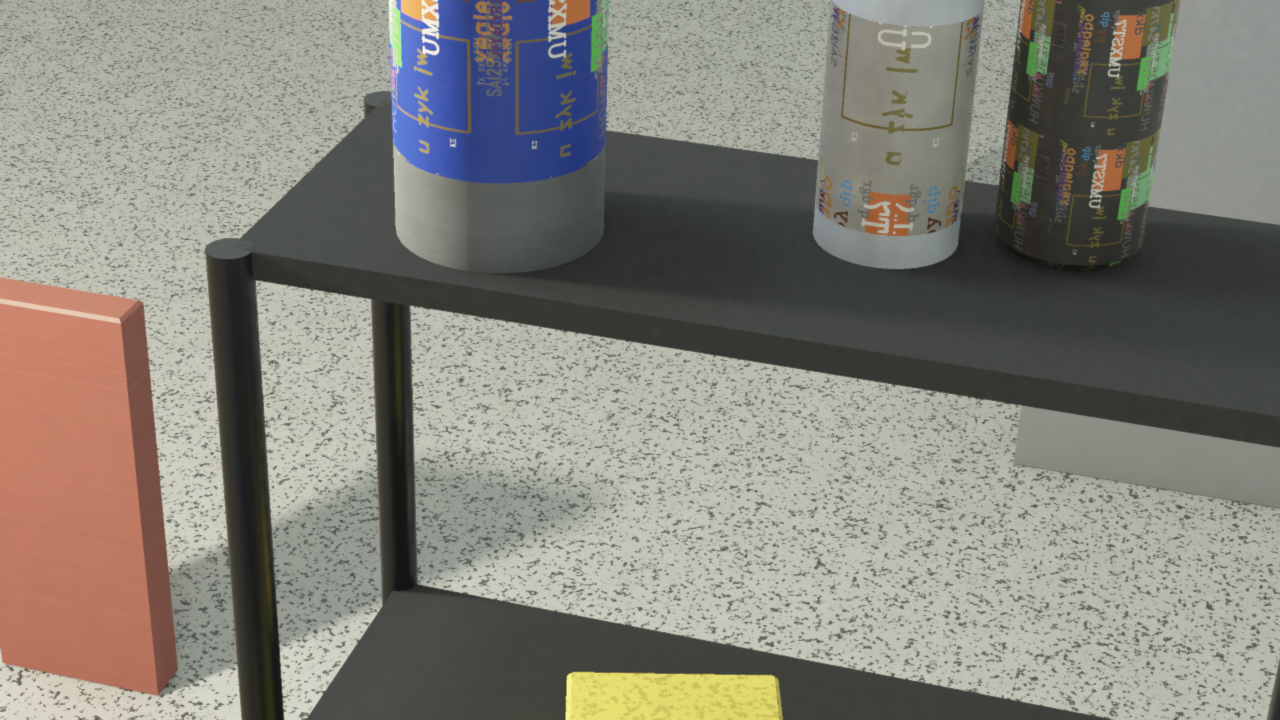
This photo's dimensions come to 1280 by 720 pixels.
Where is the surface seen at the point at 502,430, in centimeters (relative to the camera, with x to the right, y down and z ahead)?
(-21.1, 10.8, 334.5)

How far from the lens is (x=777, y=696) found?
1036 mm

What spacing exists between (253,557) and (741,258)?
256 mm

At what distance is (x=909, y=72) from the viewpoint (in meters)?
0.86

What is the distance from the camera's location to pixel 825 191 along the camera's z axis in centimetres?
90.2

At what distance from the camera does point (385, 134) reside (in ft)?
3.30

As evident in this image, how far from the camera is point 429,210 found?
0.88 m

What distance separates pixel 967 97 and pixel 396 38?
0.23 m

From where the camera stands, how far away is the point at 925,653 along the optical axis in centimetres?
288.0

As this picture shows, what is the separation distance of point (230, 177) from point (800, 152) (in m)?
1.11

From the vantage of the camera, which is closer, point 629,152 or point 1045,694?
point 629,152

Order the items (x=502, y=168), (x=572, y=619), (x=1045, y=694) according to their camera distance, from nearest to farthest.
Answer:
1. (x=502, y=168)
2. (x=572, y=619)
3. (x=1045, y=694)

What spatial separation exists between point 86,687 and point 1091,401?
2.17m

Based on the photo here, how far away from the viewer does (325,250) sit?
899mm

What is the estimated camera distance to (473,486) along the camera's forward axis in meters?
3.21

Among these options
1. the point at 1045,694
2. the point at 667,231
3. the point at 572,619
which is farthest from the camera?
the point at 1045,694

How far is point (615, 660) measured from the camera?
1.12 metres

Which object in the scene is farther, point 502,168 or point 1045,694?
point 1045,694

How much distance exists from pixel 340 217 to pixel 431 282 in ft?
0.23

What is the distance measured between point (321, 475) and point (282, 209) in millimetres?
2321

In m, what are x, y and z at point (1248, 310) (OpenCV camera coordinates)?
(0.244, -0.020, 0.875)

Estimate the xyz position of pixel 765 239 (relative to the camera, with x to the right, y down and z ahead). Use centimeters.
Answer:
(5.3, -5.1, 92.0)
